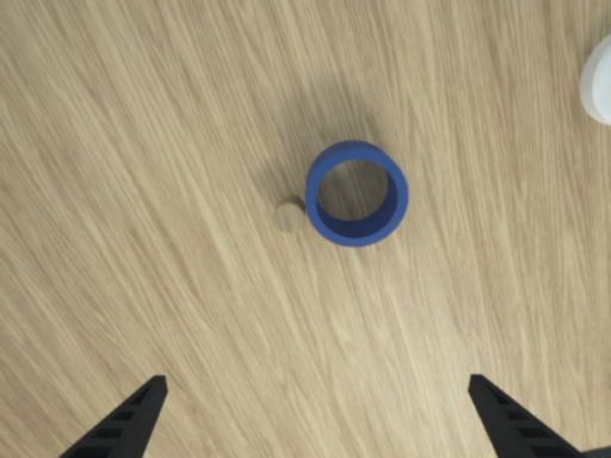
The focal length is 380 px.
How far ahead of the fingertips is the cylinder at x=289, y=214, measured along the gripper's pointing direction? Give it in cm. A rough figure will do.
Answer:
26cm
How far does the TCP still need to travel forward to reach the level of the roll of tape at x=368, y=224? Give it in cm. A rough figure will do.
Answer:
27cm
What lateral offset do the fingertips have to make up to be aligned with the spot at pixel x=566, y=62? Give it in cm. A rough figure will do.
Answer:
23cm right
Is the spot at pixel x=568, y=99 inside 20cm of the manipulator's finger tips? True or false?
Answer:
false
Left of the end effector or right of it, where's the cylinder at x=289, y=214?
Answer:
left
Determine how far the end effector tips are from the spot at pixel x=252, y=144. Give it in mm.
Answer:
297mm
